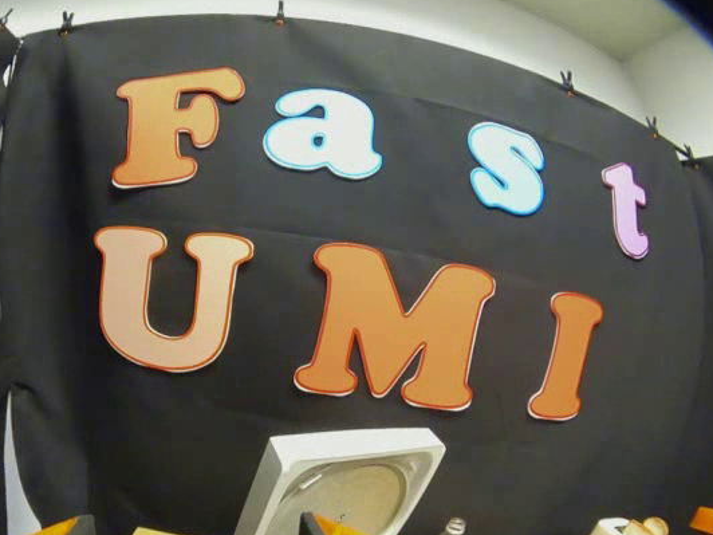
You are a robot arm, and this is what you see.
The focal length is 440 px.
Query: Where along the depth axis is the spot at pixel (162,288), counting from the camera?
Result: Approx. 0.734m
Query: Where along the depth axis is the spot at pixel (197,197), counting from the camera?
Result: Approx. 0.757m
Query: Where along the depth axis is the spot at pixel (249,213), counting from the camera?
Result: Approx. 0.765m
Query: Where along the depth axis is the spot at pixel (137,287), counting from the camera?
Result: Approx. 0.730m
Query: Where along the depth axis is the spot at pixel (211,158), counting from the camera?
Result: Approx. 0.772m
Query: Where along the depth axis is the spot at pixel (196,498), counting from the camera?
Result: Approx. 0.713m
